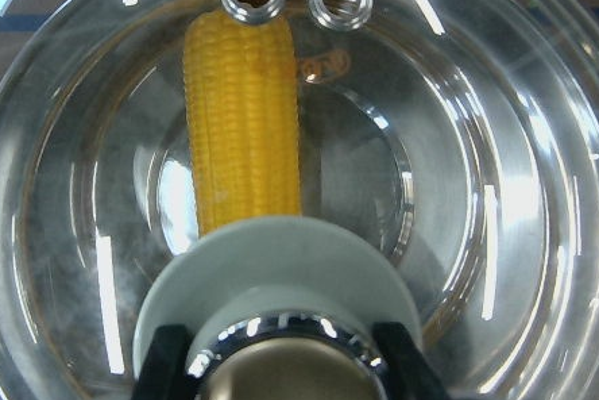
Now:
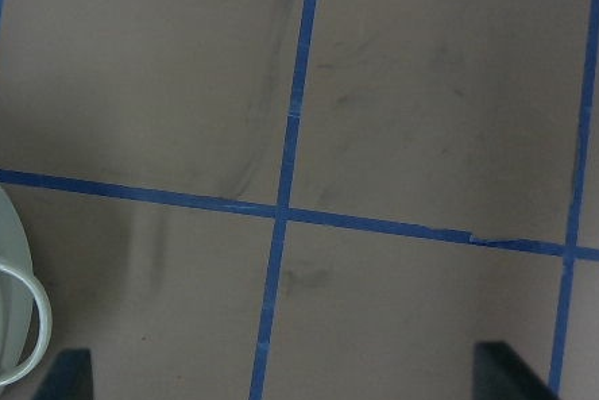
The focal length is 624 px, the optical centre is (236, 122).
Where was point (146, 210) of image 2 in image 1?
out of view
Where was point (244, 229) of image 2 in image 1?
out of view
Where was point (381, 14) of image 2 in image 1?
out of view
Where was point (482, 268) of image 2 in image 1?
out of view
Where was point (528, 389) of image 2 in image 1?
on the gripper
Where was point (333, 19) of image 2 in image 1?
out of view
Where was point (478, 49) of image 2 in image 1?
out of view
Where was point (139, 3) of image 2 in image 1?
out of view
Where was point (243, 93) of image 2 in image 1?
out of view
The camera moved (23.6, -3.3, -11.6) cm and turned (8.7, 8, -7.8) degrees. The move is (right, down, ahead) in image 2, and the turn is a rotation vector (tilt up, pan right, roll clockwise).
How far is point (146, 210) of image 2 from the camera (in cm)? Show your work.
Same point in image 1: out of view, so can't triangulate
Estimated depth ~ 48.3 cm
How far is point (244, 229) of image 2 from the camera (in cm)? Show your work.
Same point in image 1: out of view, so can't triangulate
Estimated depth ~ 48.7 cm
